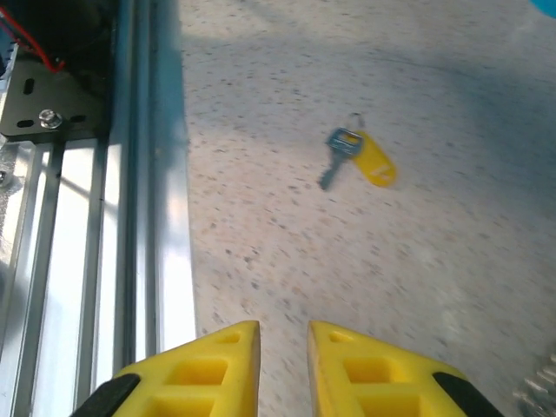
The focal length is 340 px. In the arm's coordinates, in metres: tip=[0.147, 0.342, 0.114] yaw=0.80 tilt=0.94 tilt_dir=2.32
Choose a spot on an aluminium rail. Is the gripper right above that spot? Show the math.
Aluminium rail: at (130, 217)
Spot straight below the gripper: (272, 362)
Error right in the picture ≈ -0.093 m
Error up in the picture ≈ 0.086 m
Picture right, in the arm's axes = (cos(yaw), sin(yaw)) = (cos(0.80), sin(0.80)) = (0.697, 0.717)
Picture up, in the arm's axes = (-sin(yaw), cos(yaw)) = (-0.717, 0.697)
Move = error right · picture right + error up · picture up = -0.093 · (0.697, 0.717) + 0.086 · (-0.717, 0.697) = (-0.126, -0.007) m
Goal = tip + move = (0.147, 0.342) + (-0.126, -0.007) = (0.021, 0.335) m
Length of the move = √((-0.126)² + (-0.007)²) = 0.126 m
Lined up (within 0.02 m)? 0.126 ≥ 0.02, so no
